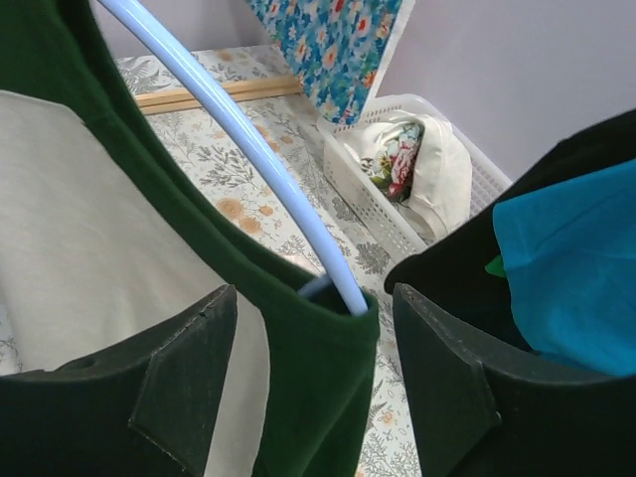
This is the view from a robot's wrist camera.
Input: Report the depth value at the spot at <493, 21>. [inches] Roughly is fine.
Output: It's 23 in away.
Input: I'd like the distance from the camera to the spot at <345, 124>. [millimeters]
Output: Around 560 mm.
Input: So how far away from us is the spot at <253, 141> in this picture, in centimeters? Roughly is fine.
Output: The depth is 15 cm.
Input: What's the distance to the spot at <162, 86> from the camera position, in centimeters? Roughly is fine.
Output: The camera is 69 cm from the spot at <162, 86>.
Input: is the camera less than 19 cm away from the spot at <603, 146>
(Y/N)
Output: N
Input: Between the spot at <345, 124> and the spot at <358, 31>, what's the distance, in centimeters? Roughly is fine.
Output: roughly 12 cm
